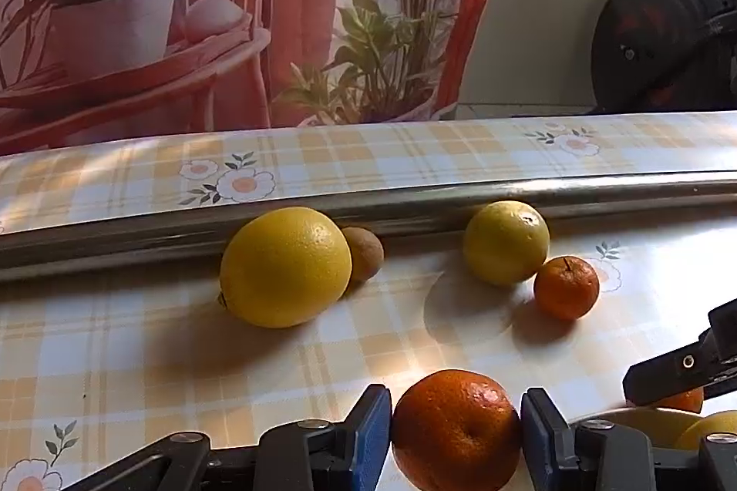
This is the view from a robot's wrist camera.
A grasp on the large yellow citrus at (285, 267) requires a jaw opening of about 6.2 cm.
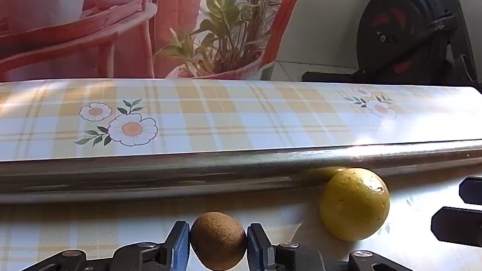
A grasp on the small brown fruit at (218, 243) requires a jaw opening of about 2.4 cm.
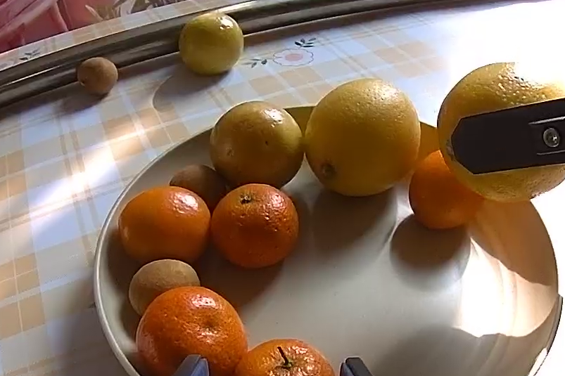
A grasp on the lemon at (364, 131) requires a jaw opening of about 5.4 cm.
